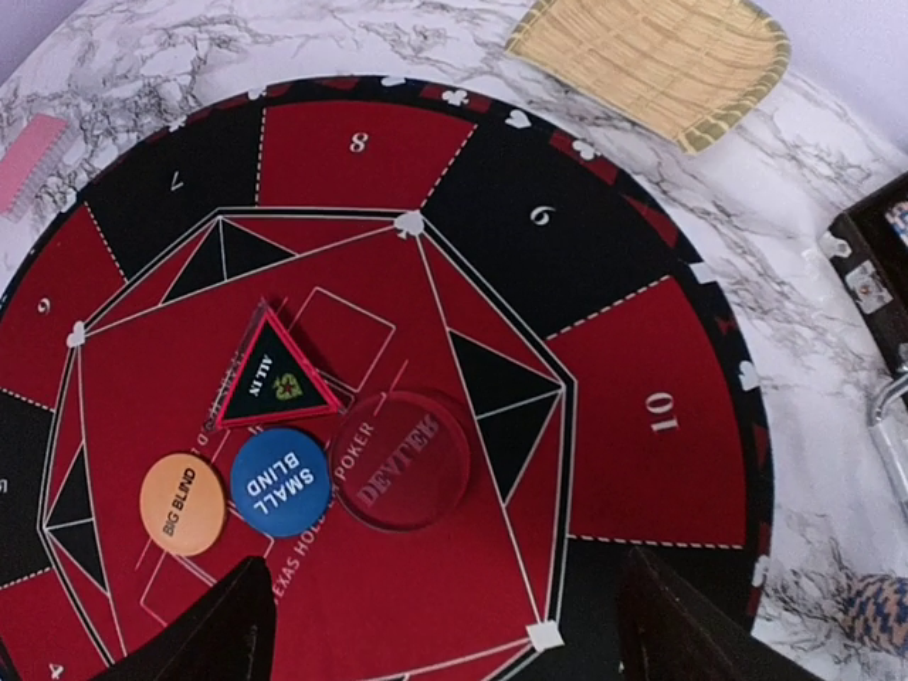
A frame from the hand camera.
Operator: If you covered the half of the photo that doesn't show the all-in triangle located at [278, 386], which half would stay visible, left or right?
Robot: left
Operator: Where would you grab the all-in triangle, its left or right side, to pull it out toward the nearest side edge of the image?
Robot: left
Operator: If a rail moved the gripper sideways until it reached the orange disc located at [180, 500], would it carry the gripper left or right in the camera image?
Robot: left
